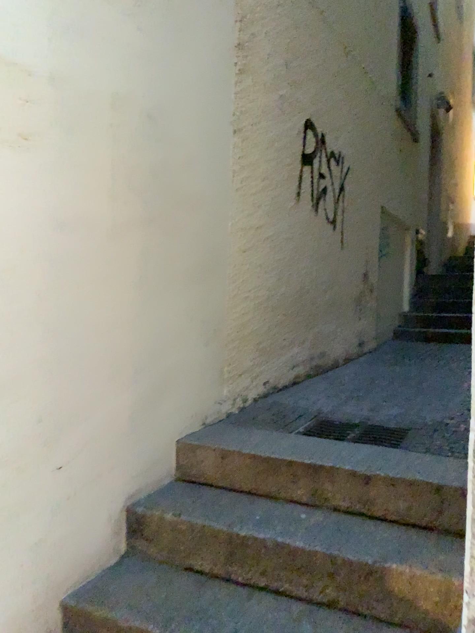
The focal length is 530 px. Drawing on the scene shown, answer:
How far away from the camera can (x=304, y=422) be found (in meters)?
2.76

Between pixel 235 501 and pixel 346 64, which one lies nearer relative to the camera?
pixel 235 501

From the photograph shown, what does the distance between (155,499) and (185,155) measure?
1.49m

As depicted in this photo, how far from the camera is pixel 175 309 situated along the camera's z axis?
2.36m

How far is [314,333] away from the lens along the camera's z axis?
3926 mm

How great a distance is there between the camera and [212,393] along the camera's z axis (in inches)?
105

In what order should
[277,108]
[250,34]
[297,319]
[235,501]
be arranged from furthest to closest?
[297,319] > [277,108] > [250,34] > [235,501]

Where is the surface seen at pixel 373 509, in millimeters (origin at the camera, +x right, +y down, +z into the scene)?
(495, 723, 1903)

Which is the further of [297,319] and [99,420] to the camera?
[297,319]

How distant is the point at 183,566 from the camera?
189cm

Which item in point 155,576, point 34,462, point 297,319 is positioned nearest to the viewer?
point 34,462

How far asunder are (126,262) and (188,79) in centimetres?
94

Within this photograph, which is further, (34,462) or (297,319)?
(297,319)

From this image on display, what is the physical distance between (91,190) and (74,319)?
457mm

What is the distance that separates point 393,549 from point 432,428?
1014mm

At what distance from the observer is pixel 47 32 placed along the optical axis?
166cm

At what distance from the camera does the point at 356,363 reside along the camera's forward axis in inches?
185

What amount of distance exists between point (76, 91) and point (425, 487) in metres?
1.81

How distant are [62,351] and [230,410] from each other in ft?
4.17

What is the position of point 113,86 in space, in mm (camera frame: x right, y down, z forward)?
(-451, -819, 1933)

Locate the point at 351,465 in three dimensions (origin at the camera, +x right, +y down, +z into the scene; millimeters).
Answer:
(445, 603, 2041)

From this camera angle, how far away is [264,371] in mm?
3195

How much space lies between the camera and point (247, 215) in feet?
9.61
